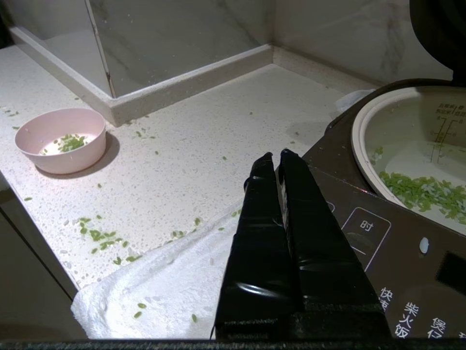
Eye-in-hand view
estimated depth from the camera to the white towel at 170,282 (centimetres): 33
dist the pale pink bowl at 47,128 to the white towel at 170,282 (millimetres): 336
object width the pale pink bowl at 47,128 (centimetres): 12
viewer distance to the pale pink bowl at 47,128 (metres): 0.48
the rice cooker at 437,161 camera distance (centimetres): 36
